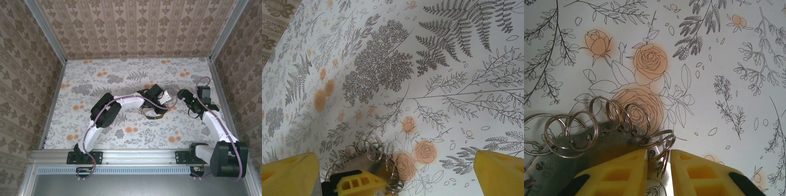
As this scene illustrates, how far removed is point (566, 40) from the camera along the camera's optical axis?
10.6cm

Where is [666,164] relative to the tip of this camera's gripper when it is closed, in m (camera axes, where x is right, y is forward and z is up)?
(0.005, 0.012, -0.010)

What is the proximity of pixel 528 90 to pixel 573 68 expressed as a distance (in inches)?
1.09

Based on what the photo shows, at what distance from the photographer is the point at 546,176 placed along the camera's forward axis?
8.7 cm

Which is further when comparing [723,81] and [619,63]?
[723,81]

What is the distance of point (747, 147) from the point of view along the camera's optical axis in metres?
0.13

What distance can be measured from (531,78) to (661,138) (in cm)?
9.0

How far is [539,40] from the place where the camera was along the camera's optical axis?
0.331ft

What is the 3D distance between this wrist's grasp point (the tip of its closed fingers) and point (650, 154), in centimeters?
1.3

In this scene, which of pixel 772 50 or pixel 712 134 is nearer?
pixel 712 134

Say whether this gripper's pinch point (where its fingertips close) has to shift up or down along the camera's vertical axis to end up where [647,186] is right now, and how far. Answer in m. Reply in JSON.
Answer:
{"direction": "down", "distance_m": 0.023}

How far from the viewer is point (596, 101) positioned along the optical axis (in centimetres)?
10.4

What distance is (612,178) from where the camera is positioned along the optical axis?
0.07 metres

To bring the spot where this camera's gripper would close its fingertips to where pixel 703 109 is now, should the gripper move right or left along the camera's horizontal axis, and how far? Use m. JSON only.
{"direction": "right", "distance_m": 0.036}

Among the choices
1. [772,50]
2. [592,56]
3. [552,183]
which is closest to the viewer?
[552,183]

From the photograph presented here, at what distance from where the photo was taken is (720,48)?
0.470ft

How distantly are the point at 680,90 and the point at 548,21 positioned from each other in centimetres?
10.3

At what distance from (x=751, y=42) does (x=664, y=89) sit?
0.354 ft

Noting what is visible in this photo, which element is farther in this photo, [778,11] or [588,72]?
[778,11]

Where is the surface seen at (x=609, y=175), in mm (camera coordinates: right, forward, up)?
(-21, 72, -35)

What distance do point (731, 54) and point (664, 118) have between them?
8.9 centimetres

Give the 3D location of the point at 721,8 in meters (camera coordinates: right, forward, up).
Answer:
(0.064, 0.154, 0.088)

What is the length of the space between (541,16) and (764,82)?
18.9 cm

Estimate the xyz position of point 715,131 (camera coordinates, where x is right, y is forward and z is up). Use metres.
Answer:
(0.046, 0.124, -0.027)

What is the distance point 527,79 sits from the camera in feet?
0.31

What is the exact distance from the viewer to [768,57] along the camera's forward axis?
159mm

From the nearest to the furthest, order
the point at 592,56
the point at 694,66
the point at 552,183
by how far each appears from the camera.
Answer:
the point at 552,183 → the point at 592,56 → the point at 694,66
